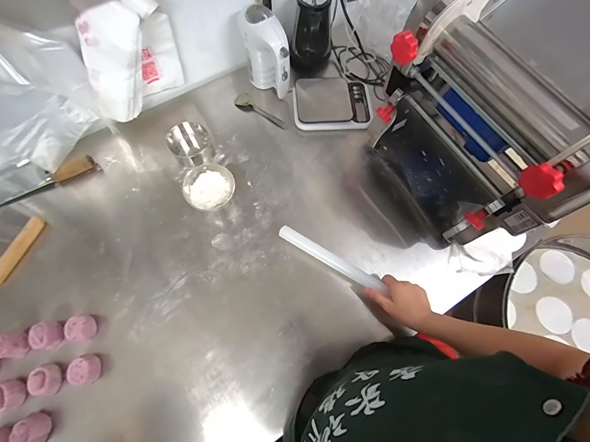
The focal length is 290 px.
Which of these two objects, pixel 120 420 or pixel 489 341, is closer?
pixel 489 341

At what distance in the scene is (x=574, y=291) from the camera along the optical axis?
825 millimetres

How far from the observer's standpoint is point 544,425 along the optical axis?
0.192m

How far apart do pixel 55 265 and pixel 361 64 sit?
0.894m

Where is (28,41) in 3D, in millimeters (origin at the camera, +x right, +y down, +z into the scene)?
(-454, -306, 498)

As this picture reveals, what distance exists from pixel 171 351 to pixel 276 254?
281 millimetres

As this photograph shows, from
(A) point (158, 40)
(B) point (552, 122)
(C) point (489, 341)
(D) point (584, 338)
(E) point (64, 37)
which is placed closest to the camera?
(B) point (552, 122)

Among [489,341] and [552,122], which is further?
[489,341]

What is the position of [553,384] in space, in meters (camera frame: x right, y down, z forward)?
(0.182, 0.115, 0.206)

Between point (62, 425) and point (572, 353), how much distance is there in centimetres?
83.8

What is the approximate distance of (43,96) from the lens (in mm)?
577

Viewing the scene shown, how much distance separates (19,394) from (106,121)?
0.552 meters

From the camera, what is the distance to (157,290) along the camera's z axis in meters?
0.609

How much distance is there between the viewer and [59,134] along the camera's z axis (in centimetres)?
63.5

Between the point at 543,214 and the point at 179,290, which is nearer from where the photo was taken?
the point at 543,214

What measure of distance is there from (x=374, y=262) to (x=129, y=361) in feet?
1.769

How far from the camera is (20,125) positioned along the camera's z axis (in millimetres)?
562

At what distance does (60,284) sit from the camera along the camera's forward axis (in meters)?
0.619

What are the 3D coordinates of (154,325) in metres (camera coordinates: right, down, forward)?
(-0.281, 0.208, 0.584)

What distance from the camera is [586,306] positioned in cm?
81.4

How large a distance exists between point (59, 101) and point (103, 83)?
3.68 inches

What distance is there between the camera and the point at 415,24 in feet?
1.449

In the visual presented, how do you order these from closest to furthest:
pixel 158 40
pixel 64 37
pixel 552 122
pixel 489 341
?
pixel 552 122 < pixel 489 341 < pixel 64 37 < pixel 158 40
